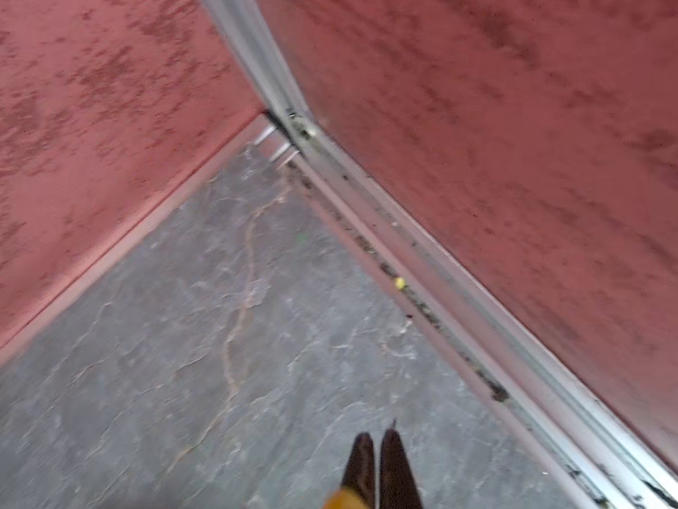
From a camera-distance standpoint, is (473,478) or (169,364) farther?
(169,364)

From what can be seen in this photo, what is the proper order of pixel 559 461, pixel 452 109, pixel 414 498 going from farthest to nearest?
pixel 559 461, pixel 452 109, pixel 414 498

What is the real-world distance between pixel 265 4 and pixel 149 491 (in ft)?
1.213

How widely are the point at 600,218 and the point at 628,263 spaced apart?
22mm

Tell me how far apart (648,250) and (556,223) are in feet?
0.135

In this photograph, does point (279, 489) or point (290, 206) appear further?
point (290, 206)

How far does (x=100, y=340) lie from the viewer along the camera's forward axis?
381mm

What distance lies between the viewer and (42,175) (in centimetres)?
33.4

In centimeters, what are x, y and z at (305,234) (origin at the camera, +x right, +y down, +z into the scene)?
(-2.9, -1.8, 35.6)

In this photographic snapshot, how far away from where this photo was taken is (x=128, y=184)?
0.390 m

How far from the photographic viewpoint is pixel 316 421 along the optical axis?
308mm

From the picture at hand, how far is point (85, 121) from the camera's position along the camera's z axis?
12.84 inches

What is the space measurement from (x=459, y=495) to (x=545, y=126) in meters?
0.244

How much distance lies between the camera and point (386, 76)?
0.208 m

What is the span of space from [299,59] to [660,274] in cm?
28.7

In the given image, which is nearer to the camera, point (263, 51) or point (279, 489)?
point (279, 489)

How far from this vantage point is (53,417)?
0.370m

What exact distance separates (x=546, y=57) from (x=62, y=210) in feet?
1.324

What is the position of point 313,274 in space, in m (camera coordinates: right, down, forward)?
(-0.021, 0.016, 0.343)

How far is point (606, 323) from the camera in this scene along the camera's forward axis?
19.4cm

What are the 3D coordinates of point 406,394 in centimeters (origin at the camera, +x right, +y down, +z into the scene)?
(5.3, 10.0, 29.6)

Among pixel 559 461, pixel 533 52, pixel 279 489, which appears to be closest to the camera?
pixel 533 52

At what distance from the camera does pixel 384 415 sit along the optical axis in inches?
11.64
